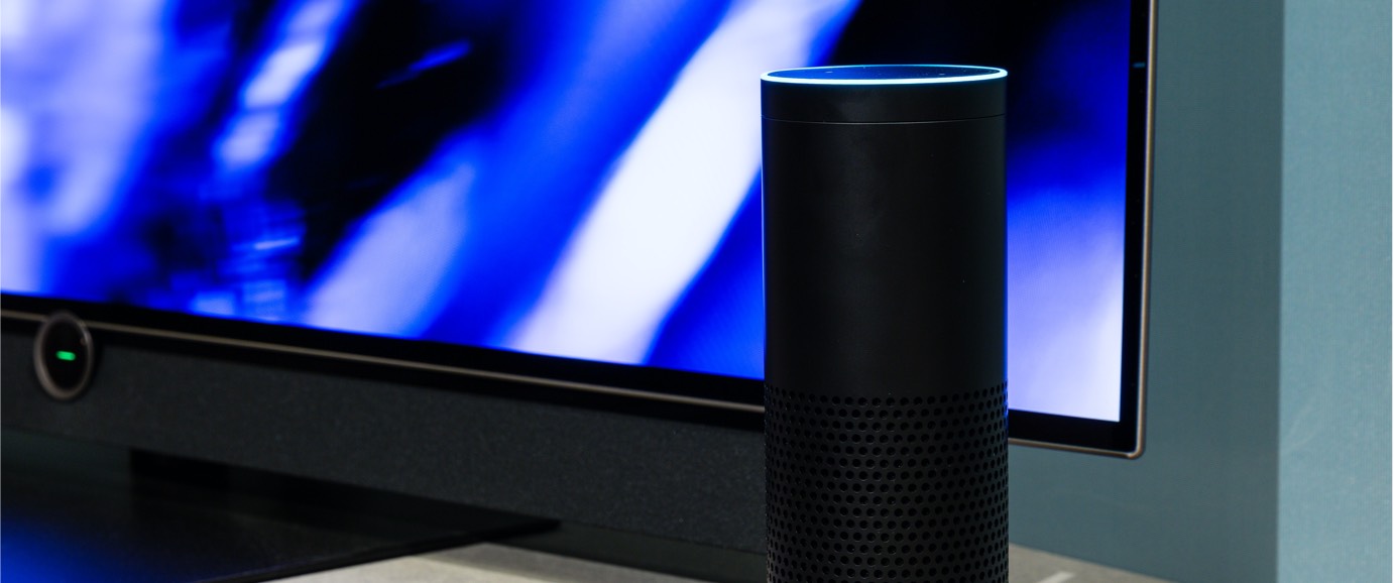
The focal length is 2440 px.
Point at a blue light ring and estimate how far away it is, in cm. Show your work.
Pixel: (883, 70)
Edge pixels: (760, 76), (1006, 73)
Size in the image = √((1006 − 760)² + (76 − 73)²) = 246 px
Actual size ≈ 8.3 cm
Distance from the camera = focal length × actual size / size in the image = 2440 × 8.3 / 246 = 82.3 cm
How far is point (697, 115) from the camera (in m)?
1.020
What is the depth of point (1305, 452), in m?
1.041
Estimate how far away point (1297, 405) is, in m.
1.035
